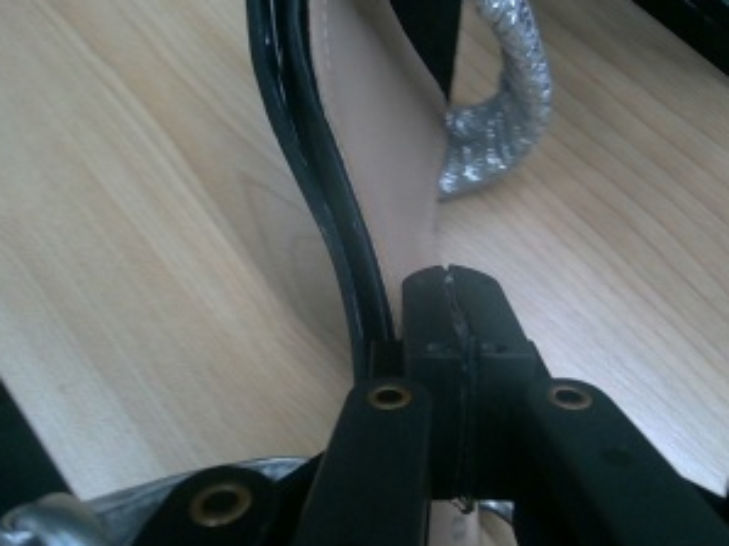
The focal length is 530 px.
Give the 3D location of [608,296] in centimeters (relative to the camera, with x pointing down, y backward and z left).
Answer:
(0.8, -16.7, -7.9)

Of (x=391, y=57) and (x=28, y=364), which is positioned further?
(x=28, y=364)

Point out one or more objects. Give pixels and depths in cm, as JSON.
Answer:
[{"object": "sandal", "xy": [374, 145], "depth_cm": 12.6}]

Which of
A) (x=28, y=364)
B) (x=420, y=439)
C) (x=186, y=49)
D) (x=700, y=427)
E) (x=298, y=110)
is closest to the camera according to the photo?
(x=420, y=439)

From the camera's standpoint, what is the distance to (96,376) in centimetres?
17.3

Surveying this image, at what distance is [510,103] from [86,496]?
0.18m

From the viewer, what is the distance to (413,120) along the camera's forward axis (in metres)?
0.16

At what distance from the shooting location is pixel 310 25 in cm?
9.0

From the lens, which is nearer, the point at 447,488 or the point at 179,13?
the point at 447,488

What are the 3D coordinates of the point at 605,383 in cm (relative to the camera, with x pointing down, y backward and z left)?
(3.4, -15.9, -7.5)

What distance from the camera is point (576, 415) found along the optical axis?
0.216 feet

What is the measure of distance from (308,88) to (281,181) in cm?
10.0

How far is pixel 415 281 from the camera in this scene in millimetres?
113

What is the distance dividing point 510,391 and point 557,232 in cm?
11.1

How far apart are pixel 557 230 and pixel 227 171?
4.58 inches

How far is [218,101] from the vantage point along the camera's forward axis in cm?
20.1

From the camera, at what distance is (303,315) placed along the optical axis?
0.569 feet

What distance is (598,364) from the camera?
0.16 m
